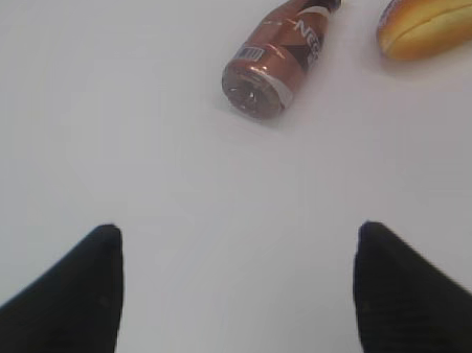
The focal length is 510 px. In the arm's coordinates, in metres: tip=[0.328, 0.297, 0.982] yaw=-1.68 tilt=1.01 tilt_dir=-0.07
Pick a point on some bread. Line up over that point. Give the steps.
Bread: pixel (445, 6)
Spot straight below the gripper: below the image
Offset right in the image ≈ 0.154 m
Offset up in the image ≈ 0.272 m
Image right, in the arm's axes = (cos(yaw), sin(yaw)) = (cos(-1.68), sin(-1.68)) = (-0.109, -0.994)
Image up, in the arm's axes = (-sin(yaw), cos(yaw)) = (0.994, -0.109)
Move = offset right × image right + offset up × image up = 0.154 × (-0.109, -0.994) + 0.272 × (0.994, -0.109) = (0.254, -0.183) m
New position = tip + move = (0.328, 0.297) + (0.254, -0.183) = (0.582, 0.114) m
Length of the move = √(0.254² + (-0.183)²) = 0.313 m
Already lined up (within 0.02 m)? 0.313 ≥ 0.02, so no
